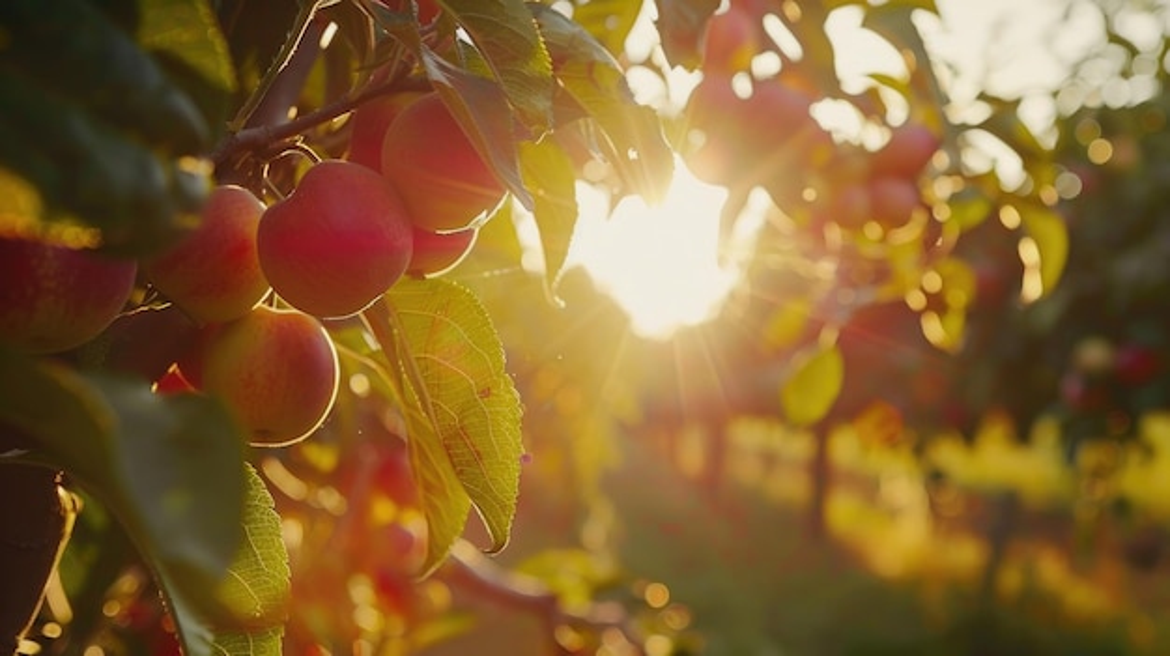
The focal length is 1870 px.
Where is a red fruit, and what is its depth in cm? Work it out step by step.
Position in the image: (335, 240)
Opposite edges: (283, 298), (385, 184)
Span in the image = sqrt((385 - 283)^2 + (298 - 184)^2) = 153 px
True span ≈ 6.5 cm
Distance = focal length * true span / span in the image = 1870 * 6.5 / 153 = 79.4 cm
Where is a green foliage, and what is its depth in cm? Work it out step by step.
Position in the image: (460, 400)
Opposite edges: (430, 281), (498, 550)
Span in the image = sqrt((498 - 430)^2 + (550 - 281)^2) = 277 px
True span ≈ 12.7 cm
Distance = focal length * true span / span in the image = 1870 * 12.7 / 277 = 85.7 cm
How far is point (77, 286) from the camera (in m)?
0.680
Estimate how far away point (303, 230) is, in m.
0.788
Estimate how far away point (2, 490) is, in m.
0.825
